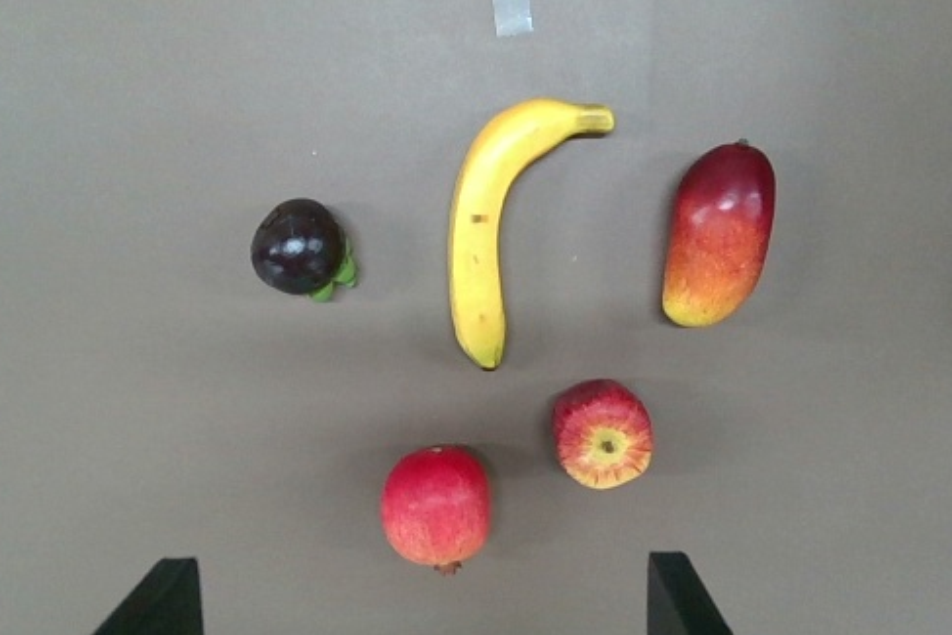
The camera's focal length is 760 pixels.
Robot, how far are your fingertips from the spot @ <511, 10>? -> 41.5 centimetres
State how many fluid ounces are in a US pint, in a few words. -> 16 fluid ounces
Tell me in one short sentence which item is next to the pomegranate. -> The red and yellow apple is next to the pomegranate.
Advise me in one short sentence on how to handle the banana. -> Grip it gently around the middle so the soft flesh doesn't bruise.
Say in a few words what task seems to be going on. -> Picking up fruits and vegetables
